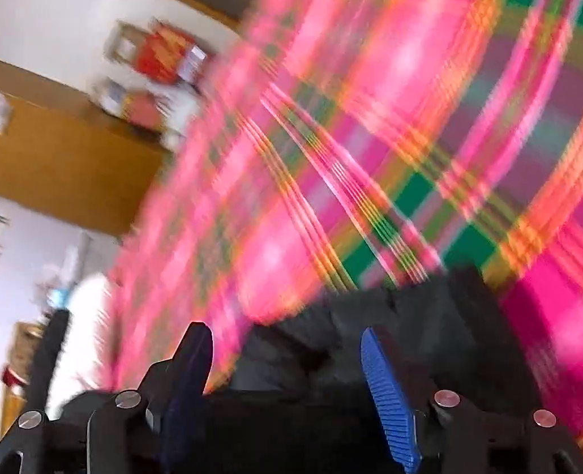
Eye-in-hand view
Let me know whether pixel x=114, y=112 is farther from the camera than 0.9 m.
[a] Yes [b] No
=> [a] Yes
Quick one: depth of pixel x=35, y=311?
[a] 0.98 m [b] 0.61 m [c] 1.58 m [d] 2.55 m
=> [c] 1.58 m
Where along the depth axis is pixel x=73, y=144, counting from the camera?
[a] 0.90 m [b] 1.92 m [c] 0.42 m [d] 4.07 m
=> [b] 1.92 m
